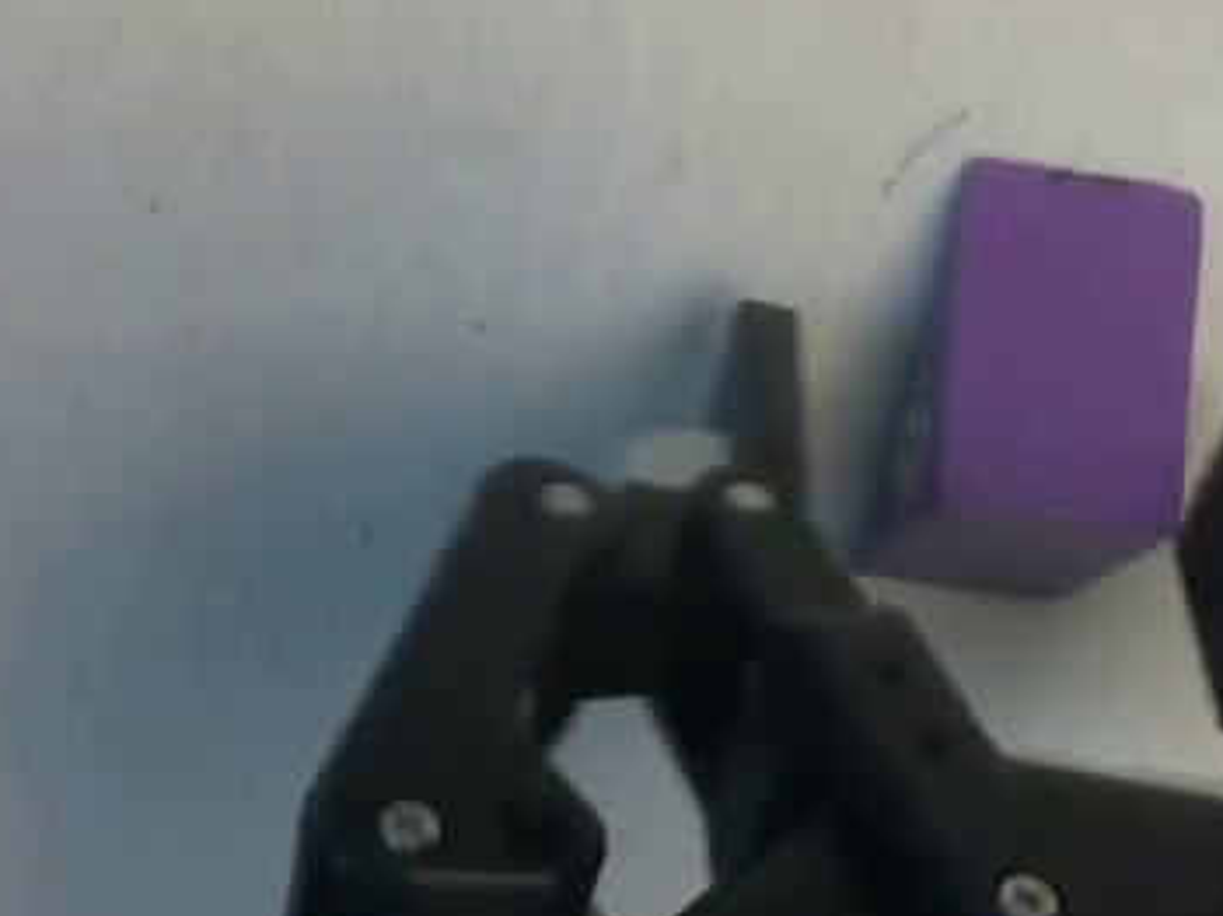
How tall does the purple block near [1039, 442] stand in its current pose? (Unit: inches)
1.2 inches

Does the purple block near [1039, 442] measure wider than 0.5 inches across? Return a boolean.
true

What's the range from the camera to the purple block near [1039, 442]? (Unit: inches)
9.4 inches

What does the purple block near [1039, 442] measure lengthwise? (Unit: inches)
2.1 inches

